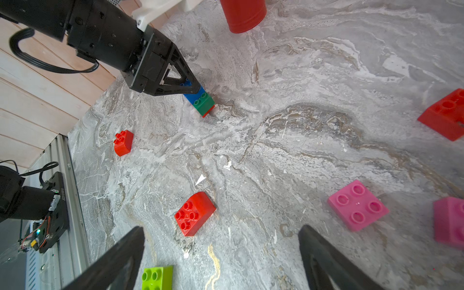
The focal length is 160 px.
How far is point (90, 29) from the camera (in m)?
0.156
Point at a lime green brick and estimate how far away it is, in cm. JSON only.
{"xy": [157, 277], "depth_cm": 19.7}
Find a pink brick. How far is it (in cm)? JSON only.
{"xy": [358, 207], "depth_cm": 14.8}
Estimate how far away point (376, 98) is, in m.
0.198
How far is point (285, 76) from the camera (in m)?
0.272
